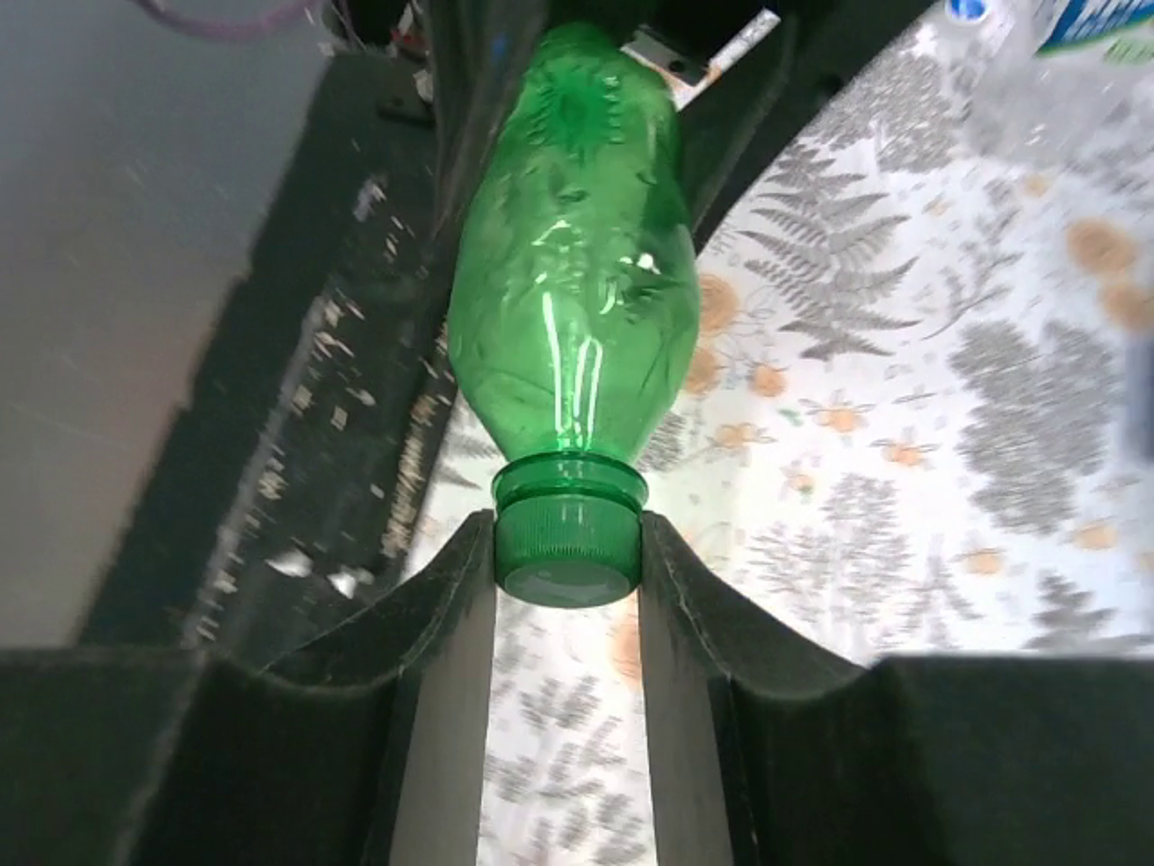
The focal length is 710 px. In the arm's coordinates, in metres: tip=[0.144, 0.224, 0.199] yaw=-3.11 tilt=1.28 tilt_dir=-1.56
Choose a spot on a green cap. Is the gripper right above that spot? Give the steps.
Green cap: at (567, 506)
Where the gripper would land: (571, 532)
Offset right in the image ≈ -0.002 m
Offset up in the image ≈ -0.001 m
Image right, in the arm's axes = (cos(yaw), sin(yaw)) = (cos(-3.11), sin(-3.11)) = (-1.000, -0.032)
Image up, in the arm's axes = (-sin(yaw), cos(yaw)) = (0.032, -1.000)
Move = offset right · image right + offset up · image up = -0.002 · (-1.000, -0.032) + (-0.001) · (0.032, -1.000) = (0.002, 0.001) m
Goal = tip + move = (0.144, 0.224) + (0.002, 0.001) = (0.146, 0.225) m
Distance to move = √(0.002² + 0.001²) = 0.002 m
Lined up (within 0.02 m)? 0.002 < 0.02, so yes
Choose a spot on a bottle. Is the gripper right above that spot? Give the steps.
Bottle: at (574, 307)
Where the gripper would land: (571, 532)
Offset right in the image ≈ -0.001 m
Offset up in the image ≈ 0.043 m
Image right, in the arm's axes = (cos(yaw), sin(yaw)) = (cos(-3.11), sin(-3.11)) = (-1.000, -0.032)
Image up, in the arm's axes = (-sin(yaw), cos(yaw)) = (0.032, -1.000)
Move = offset right · image right + offset up · image up = -0.001 · (-1.000, -0.032) + 0.043 · (0.032, -1.000) = (0.002, -0.043) m
Goal = tip + move = (0.144, 0.224) + (0.002, -0.043) = (0.146, 0.181) m
Distance to move = √(0.002² + (-0.043)²) = 0.043 m
Lined up (within 0.02 m)? 0.043 ≥ 0.02, so no
